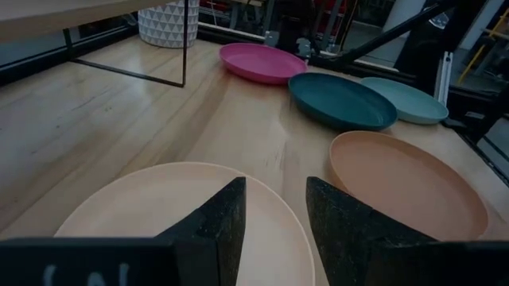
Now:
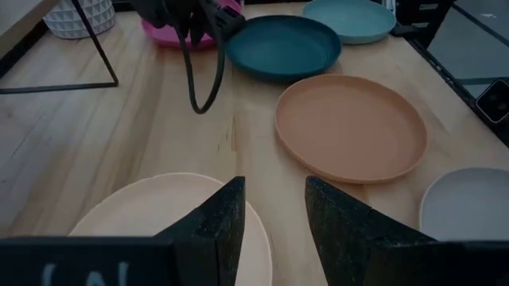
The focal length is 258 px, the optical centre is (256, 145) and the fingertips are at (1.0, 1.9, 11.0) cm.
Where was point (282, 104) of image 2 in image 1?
[336, 145]
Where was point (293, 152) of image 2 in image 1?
[344, 185]
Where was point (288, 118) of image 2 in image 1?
[341, 158]
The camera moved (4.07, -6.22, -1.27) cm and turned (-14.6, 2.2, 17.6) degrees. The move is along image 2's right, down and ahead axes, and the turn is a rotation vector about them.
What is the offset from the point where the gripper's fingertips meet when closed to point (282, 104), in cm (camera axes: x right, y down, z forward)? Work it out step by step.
Match in image 1: (336, 145)
Lens distortion: small
With the camera's turn undone = (336, 145) rotated by (14.6, -2.2, -17.6) degrees = (315, 55)
Parallax in y = 55 − 104 = -49 px
Pixels from centre = 55 − 145 = -90 px
Depth = (focal length × move down − pixels from centre × move ahead) / parallax = (258 × (-6.22) − (-90) × (-1.27)) / (-49) = (-1604.76 − 114.3) / (-49) = -1719.06 / (-49) = 35.1 cm
Right of the camera = (x − centre x) × depth / focal length = (282 − 256) × 35.1 / 258 = 3.5 cm
Down from the camera = (y − centre y) × depth / focal length = (104 − 145) × 35.1 / 258 = -5.6 cm
Offset = (right, down, depth) − fingertips = (3.5, -5.6, 35.1) − (1.0, 1.9, 11.0) = (2.5, -7.5, 24.1) cm
Between the fingers? no
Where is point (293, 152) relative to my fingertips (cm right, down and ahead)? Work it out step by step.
Match in image 1: (344, 185)
Lens distortion: small
With the camera's turn undone = (344, 185) rotated by (14.6, -2.2, -17.6) degrees = (332, 93)
Parallax in y = 93 − 152 = -59 px
Pixels from centre = 93 − 145 = -52 px
Depth = (focal length × move down − pixels from centre × move ahead) / parallax = (258 × (-6.22) − (-52) × (-1.27)) / (-59) = (-1604.76 − 66.04) / (-59) = -1670.8 / (-59) = 28.3 cm
Right of the camera = (x − centre x) × depth / focal length = (293 − 256) × 28.3 / 258 = 4.1 cm
Down from the camera = (y − centre y) × depth / focal length = (152 − 145) × 28.3 / 258 = 0.8 cm
Offset = (right, down, depth) − fingertips = (4.1, 0.8, 28.3) − (1.0, 1.9, 11.0) = (3.1, -1.1, 17.3) cm
Between the fingers? no
